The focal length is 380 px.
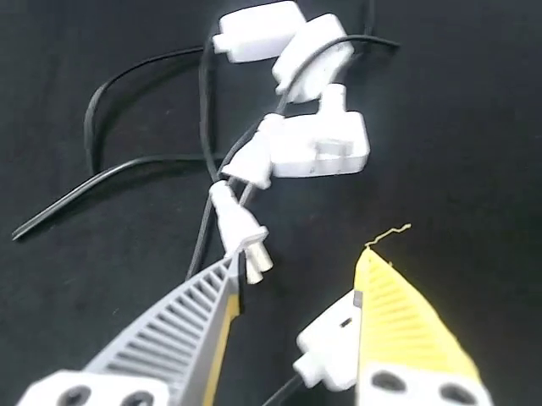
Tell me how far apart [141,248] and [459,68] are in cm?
23.2

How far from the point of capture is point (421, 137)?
23.1 centimetres

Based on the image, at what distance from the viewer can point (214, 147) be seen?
218 millimetres

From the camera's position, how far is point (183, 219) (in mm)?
198

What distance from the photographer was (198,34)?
255mm

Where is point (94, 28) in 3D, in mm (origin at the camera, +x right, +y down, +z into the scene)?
(-109, -110, 252)

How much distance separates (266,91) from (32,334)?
17.7cm

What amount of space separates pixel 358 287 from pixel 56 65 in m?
0.225

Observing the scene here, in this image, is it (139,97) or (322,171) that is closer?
(322,171)

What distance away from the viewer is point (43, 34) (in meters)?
0.247

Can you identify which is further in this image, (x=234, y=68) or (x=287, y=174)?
(x=234, y=68)

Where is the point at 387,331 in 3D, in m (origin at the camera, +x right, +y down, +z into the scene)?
(0.030, 0.032, 0.092)

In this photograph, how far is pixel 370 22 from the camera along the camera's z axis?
0.889ft

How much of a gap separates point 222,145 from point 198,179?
26 mm

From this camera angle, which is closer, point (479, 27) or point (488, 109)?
point (488, 109)

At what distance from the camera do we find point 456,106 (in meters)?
0.244

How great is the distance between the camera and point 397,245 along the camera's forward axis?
200 mm

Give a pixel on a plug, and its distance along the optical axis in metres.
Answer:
(237, 224), 0.182 metres
